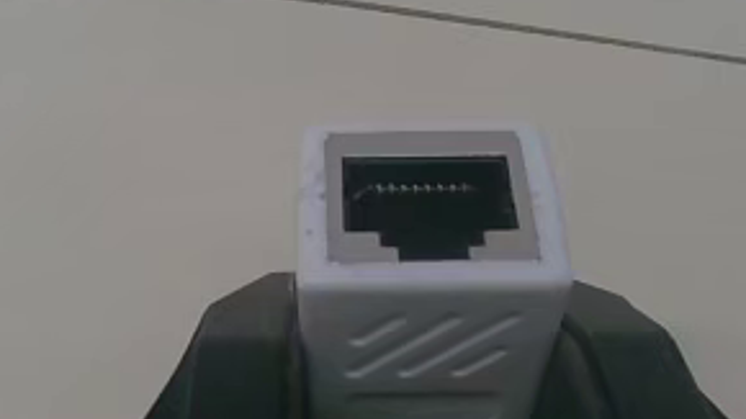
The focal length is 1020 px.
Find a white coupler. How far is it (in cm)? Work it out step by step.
Location: (428, 281)
Edges: (299, 318), (559, 318)
Span in pixels = 559 - 299 = 260 px
True span ≈ 2.0 cm
Depth = focal length · true span / span in pixels = 1020 · 2.0 / 260 = 7.8 cm
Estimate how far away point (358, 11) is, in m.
0.146
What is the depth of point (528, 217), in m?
0.080
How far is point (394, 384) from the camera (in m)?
0.083
